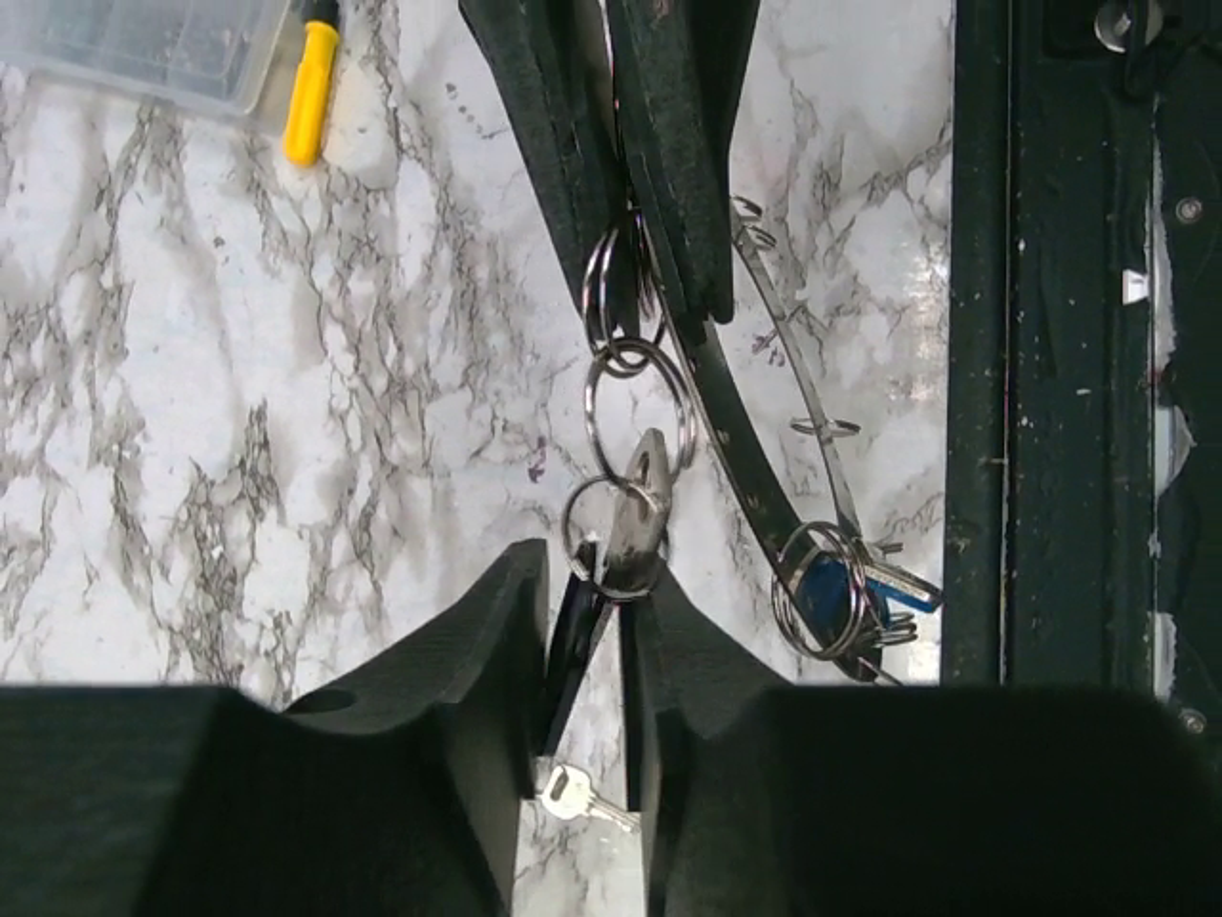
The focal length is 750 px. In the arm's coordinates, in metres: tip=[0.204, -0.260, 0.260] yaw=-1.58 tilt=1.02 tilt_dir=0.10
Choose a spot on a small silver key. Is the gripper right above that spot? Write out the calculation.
Small silver key: at (569, 797)
Spot straight below the gripper: (691, 565)
Error right in the picture ≈ -0.065 m
Error up in the picture ≈ -0.120 m
Picture right, in the arm's axes = (cos(yaw), sin(yaw)) = (cos(-1.58), sin(-1.58)) = (-0.009, -1.000)
Picture up, in the arm's axes = (-sin(yaw), cos(yaw)) = (1.000, -0.009)
Move = error right · picture right + error up · picture up = -0.065 · (-0.009, -1.000) + (-0.120) · (1.000, -0.009) = (-0.119, 0.066) m
New position = tip + move = (0.204, -0.260) + (-0.119, 0.066) = (0.085, -0.194) m
Length of the move = √((-0.119)² + 0.066²) = 0.136 m
Lined up (within 0.02 m)? 0.136 ≥ 0.02, so no
